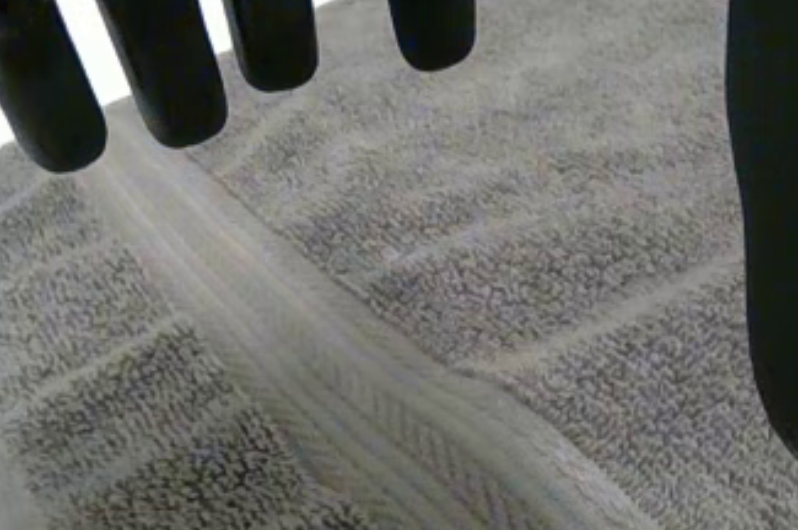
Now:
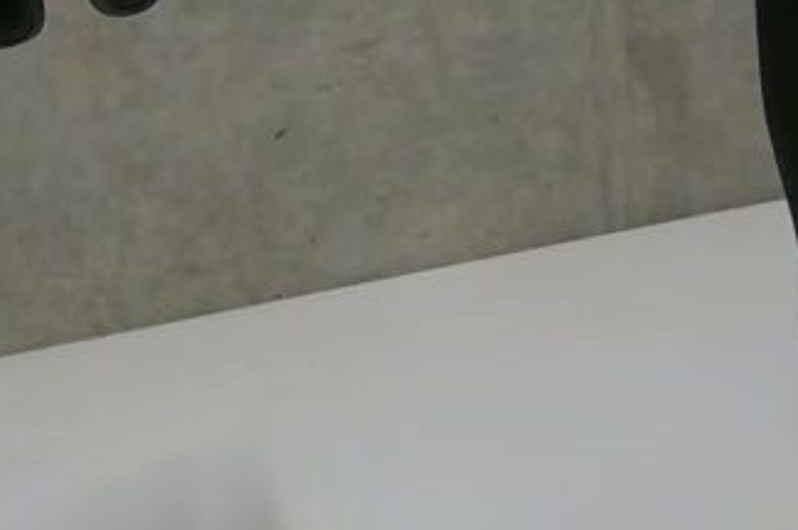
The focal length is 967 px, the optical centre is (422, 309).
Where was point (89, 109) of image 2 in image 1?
out of view
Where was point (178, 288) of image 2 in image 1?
out of view
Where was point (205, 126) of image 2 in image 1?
out of view
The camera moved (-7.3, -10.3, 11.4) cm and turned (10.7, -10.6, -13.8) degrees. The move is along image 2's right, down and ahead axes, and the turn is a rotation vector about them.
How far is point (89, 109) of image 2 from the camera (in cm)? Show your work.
Same point in image 1: out of view, so can't triangulate
Depth ≈ 53.1 cm
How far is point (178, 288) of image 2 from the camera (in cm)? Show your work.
Same point in image 1: out of view, so can't triangulate
Depth ≈ 57.5 cm
